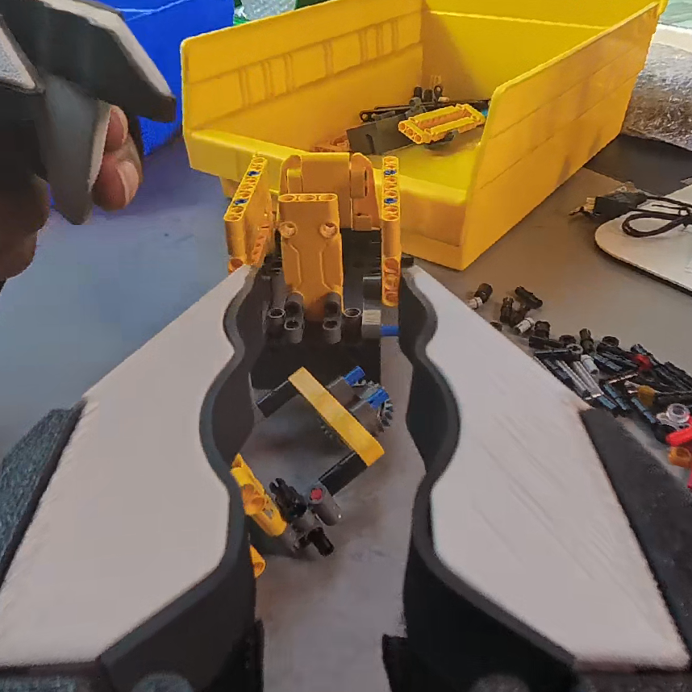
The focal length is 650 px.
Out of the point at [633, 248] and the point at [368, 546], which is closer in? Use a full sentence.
Of the point at [633, 248] and the point at [368, 546], the one in front from the camera's view is the point at [368, 546].
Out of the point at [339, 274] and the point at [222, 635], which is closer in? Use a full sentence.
Of the point at [339, 274] and the point at [222, 635], the one in front from the camera's view is the point at [222, 635].
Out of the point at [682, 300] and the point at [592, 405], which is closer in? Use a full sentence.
Of the point at [682, 300] and the point at [592, 405], the one in front from the camera's view is the point at [592, 405].
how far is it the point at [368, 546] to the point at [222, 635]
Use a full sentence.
As the crow flies, the point at [368, 546] to the point at [222, 635] is 6.0 in.
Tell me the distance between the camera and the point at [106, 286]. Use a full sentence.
From the viewpoint of this photo, the point at [106, 286] is 14.3 in away.
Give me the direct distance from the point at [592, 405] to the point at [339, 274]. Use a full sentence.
In the real scene, the point at [592, 405] and the point at [339, 274] are separated by 4.6 in, point to point.
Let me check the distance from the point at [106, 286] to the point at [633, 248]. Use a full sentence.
A straight line from the point at [106, 286] to the point at [633, 248] would be 11.8 in long.
